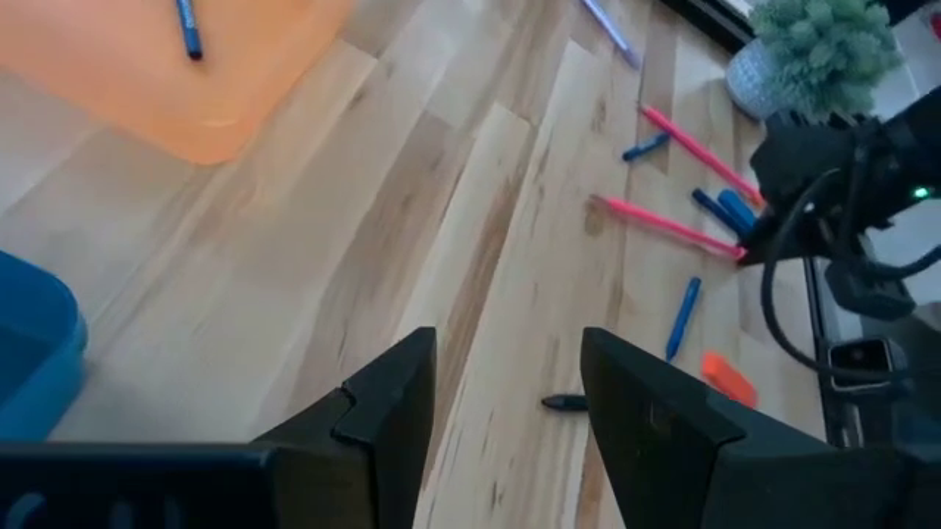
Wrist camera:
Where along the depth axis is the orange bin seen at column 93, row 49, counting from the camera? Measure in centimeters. About 25.3 centimeters.
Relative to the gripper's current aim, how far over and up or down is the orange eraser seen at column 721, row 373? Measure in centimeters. I'd say 17.4 centimeters right and 14.0 centimeters down.
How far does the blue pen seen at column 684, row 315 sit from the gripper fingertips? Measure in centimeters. It measures 29.8 centimeters.
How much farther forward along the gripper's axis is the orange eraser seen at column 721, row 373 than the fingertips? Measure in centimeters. Approx. 21.1 centimeters.
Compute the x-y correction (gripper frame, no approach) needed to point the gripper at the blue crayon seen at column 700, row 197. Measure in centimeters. Move the gripper 20.1 centimeters right and 3.3 centimeters down.
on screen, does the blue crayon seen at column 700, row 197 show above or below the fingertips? In the image, the blue crayon seen at column 700, row 197 is above the fingertips.
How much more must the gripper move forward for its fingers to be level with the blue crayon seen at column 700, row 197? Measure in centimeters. The blue crayon seen at column 700, row 197 is 34.6 centimeters ahead.
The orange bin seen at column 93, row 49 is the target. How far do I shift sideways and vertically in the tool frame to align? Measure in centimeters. To line the gripper up with the orange bin seen at column 93, row 49 in its own frame, it should move 21.5 centimeters left and 8.0 centimeters up.
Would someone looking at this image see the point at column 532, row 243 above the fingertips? Yes.
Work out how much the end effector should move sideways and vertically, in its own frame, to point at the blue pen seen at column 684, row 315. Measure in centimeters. Aligning the claw with the blue pen seen at column 684, row 315 in gripper coordinates takes 15.1 centimeters right and 10.3 centimeters down.
